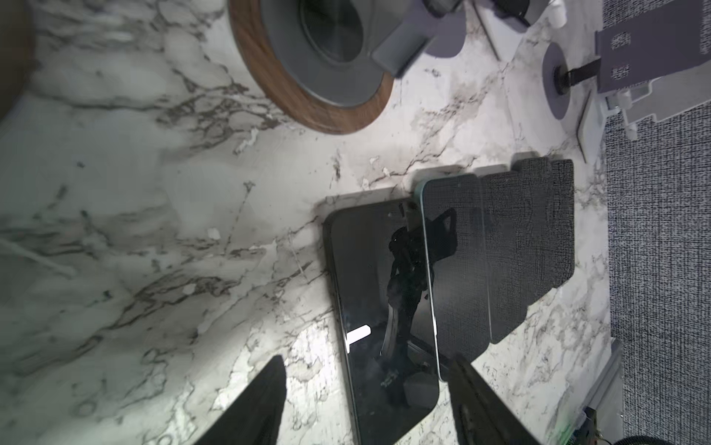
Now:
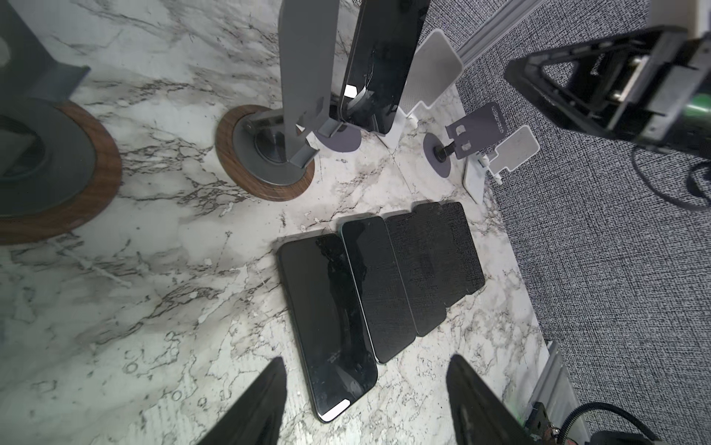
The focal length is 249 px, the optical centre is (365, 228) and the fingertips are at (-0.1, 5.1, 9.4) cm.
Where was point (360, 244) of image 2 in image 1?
[442, 215]
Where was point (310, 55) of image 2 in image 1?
out of view
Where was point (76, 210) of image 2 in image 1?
out of view
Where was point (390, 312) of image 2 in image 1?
[463, 311]
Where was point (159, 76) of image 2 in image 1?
out of view
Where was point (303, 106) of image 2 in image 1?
out of view
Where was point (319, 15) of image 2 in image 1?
out of view
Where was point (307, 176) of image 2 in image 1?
[381, 94]
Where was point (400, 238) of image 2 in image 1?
[493, 208]
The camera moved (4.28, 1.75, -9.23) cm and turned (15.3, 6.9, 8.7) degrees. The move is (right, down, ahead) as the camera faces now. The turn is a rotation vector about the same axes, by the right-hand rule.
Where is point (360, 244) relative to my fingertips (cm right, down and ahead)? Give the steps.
In image 1: (442, 215)
Lens distortion: small
Corrected for the turn = (442, 215) rotated by (-15.3, -6.9, -8.7) degrees = (413, 272)
Disparity in x = 413 - 360 = 53 px
Pixels from centre = 413 - 365 = 48 px
Depth = (focal length × move right - pixels from centre × move ahead) / disparity = (249 × 4.28 - 48 × (-9.23)) / 53 = (1065.72 - (-443.04)) / 53 = 1508.76 / 53 = 28.5 cm
Right of the camera = (x - centre x) × depth / focal length = (360 - 365) × 28.5 / 249 = -0.6 cm
Down from the camera = (y - centre y) × depth / focal length = (244 - 228) × 28.5 / 249 = 1.8 cm
From the fingertips = (right, down, depth) - fingertips = (-0.6, 1.8, 28.5) - (-0.1, 5.1, 9.4) = (-0.5, -3.3, 19.1) cm
Between the fingers? no
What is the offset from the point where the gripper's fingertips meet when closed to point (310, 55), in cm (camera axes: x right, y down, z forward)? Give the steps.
In image 1: out of view, so can't triangulate
Depth by eye ≈ 15.9 cm
Right of the camera ≈ -3.5 cm
Down from the camera ≈ -10.3 cm
From the fingertips = (right, down, depth) - fingertips = (-3.5, -10.3, 15.9) - (-0.1, 5.1, 9.4) = (-3.4, -15.4, 6.5) cm
Between the fingers? no
